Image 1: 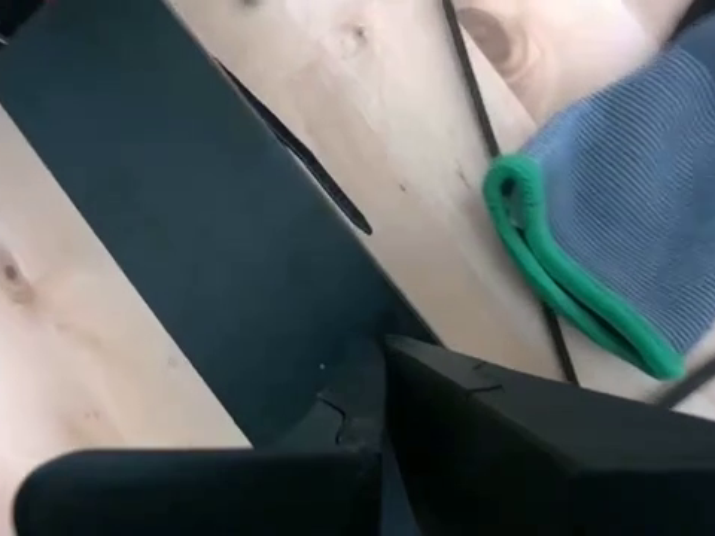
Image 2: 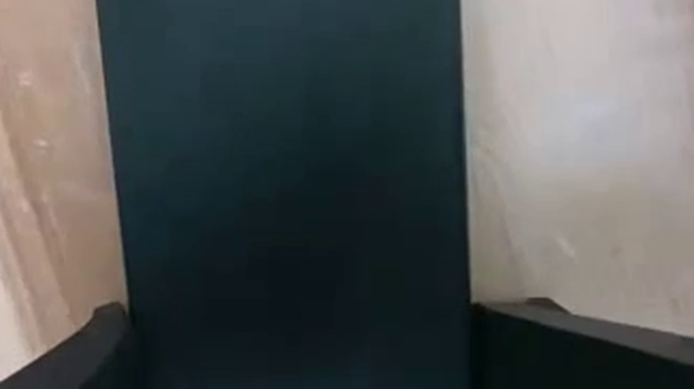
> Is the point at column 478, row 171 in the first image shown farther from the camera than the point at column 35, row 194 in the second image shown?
Yes
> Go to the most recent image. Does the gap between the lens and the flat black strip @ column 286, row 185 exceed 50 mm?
Yes
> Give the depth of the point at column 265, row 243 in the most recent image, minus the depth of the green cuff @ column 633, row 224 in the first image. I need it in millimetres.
-48
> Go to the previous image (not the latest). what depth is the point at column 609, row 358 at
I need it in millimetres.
154
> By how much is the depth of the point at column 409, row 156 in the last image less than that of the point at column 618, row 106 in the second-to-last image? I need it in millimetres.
46
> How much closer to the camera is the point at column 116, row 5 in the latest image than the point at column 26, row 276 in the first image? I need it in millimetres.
81
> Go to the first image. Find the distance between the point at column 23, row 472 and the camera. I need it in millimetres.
170
